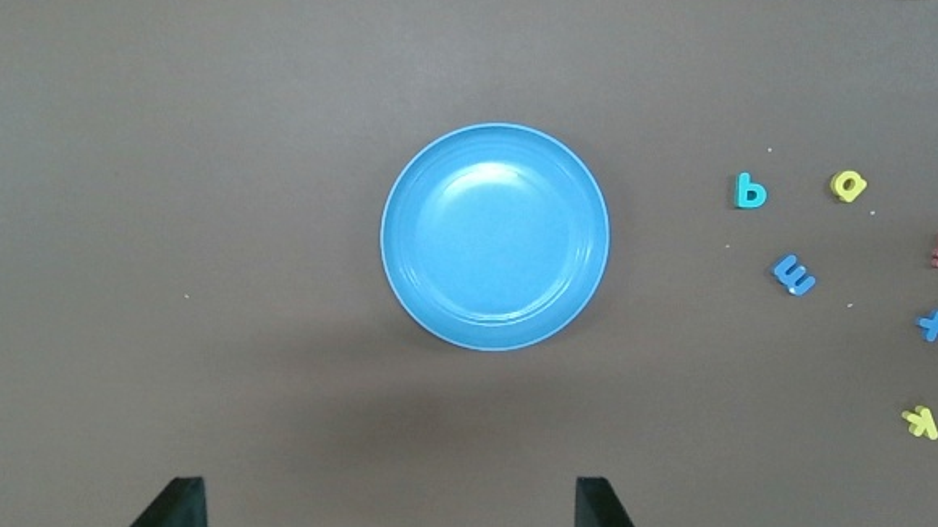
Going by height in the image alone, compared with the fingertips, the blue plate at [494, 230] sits higher.
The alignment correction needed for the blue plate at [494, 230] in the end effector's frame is 0.065m to the right and 0.049m up.
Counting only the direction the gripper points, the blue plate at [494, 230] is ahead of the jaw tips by 0.399m.
